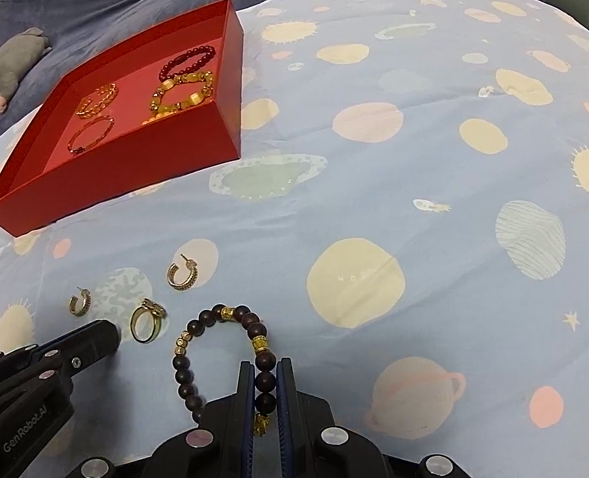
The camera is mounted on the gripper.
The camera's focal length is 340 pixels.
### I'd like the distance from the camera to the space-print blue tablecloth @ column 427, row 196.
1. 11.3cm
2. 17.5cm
2

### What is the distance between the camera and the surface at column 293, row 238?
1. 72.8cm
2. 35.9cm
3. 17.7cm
3

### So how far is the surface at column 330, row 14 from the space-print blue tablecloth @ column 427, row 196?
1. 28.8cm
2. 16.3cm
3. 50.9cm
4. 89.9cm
1

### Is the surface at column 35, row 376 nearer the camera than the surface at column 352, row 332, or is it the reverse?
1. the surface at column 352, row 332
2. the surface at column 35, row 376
2

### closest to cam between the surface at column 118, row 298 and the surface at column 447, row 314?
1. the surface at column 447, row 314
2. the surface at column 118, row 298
1

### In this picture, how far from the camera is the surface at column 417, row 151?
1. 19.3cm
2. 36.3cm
1

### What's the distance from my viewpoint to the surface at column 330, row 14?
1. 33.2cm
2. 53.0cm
1

